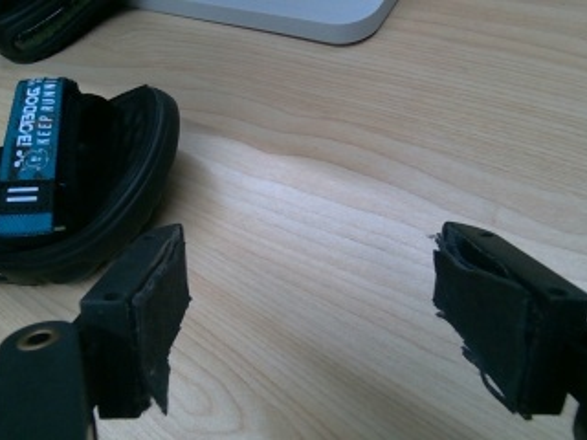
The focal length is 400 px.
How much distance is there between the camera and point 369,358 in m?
0.15

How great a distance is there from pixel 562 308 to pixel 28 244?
18.1 centimetres

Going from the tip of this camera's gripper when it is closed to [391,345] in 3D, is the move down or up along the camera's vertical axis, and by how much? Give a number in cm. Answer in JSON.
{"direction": "down", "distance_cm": 4.0}

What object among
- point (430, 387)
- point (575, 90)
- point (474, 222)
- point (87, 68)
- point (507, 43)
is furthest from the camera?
point (87, 68)

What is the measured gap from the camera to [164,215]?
192mm

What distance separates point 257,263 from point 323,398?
60 mm

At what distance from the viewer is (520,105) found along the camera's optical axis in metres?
0.19

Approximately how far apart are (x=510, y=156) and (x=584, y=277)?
5.9cm

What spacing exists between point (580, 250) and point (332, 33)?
6.42 inches

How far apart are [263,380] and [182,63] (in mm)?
198

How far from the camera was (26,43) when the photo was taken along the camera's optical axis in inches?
10.35

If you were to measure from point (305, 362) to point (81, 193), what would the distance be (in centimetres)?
11.1

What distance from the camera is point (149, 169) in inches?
6.45

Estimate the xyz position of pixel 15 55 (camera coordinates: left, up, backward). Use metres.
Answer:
(0.194, 0.115, -0.269)

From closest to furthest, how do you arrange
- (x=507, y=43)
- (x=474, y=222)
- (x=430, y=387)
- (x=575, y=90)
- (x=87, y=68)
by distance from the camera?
(x=430, y=387)
(x=474, y=222)
(x=575, y=90)
(x=507, y=43)
(x=87, y=68)

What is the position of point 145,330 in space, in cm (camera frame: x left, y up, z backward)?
(2.6, -1.9, -6.8)

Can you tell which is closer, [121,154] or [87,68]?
[121,154]

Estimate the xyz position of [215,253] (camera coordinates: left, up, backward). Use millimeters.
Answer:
(35, -15, -177)

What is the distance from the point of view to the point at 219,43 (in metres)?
0.25

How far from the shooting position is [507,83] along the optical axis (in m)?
0.20

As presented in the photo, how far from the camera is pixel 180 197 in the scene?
0.20 metres

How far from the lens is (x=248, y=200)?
0.19m

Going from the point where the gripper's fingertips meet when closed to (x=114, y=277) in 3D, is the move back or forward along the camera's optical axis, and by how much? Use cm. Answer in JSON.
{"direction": "back", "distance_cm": 4.1}

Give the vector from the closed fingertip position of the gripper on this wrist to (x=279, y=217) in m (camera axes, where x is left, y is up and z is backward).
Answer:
(0.011, 0.008, -0.069)

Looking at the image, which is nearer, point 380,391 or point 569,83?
point 380,391

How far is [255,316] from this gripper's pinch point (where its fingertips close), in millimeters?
61

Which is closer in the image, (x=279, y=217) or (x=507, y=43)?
(x=279, y=217)
